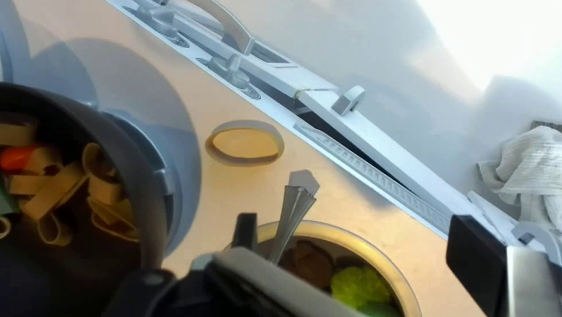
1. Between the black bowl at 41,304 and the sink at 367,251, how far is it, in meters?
0.227 meters
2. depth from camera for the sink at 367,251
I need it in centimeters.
27.9 centimeters
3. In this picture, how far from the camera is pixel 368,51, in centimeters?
68.7 centimeters
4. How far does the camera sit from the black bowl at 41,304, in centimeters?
28.6 centimeters
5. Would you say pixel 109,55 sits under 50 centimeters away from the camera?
yes
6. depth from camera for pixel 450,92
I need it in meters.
0.667 meters
